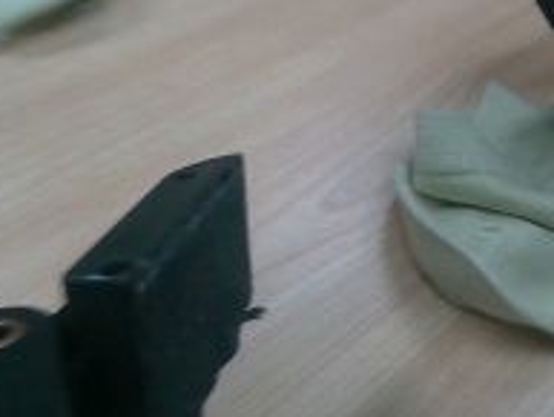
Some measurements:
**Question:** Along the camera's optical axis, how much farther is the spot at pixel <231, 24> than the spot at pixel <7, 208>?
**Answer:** ~48 mm

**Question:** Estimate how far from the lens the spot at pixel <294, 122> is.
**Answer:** ~194 mm

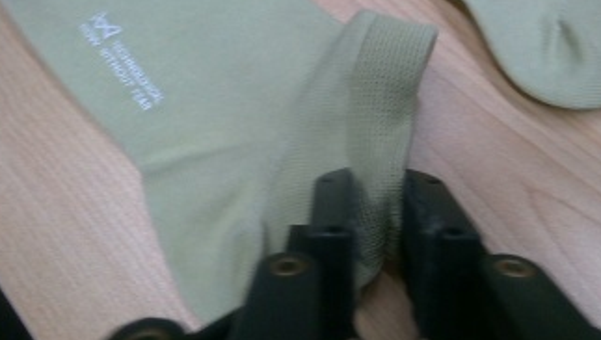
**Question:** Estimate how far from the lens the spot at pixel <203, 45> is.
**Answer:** ~136 mm

